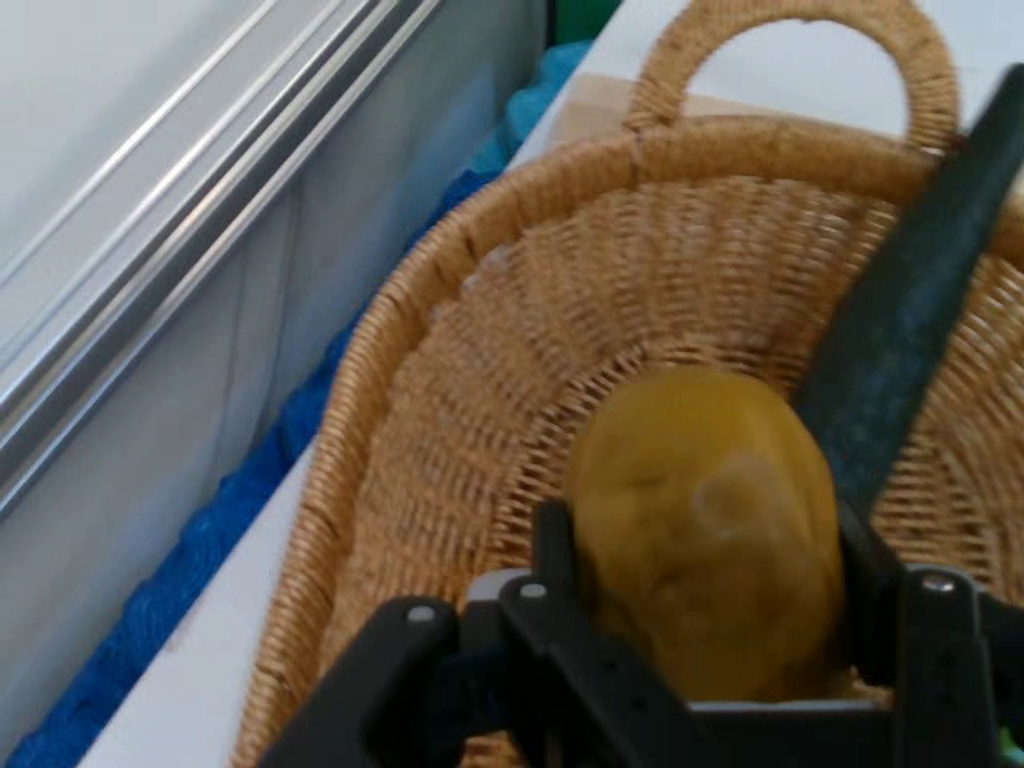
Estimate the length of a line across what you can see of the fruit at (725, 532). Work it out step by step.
Real span ≈ 4.2 cm
Endpoints: (577, 545), (837, 524)
Span in pixels = sqrt((837 - 577)^2 + (545 - 524)^2) = 261 px
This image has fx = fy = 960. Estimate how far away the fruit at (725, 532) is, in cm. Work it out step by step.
Depth = focal length * real span / span in pixels = 960 * 4.2 / 261 = 15.4 cm
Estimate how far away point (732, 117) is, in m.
0.339
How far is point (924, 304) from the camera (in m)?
0.292
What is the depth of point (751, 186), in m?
0.350
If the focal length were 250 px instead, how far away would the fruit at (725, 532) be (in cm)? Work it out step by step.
Depth = focal length * real span / span in pixels = 250 * 4.2 / 261 = 4.0 cm
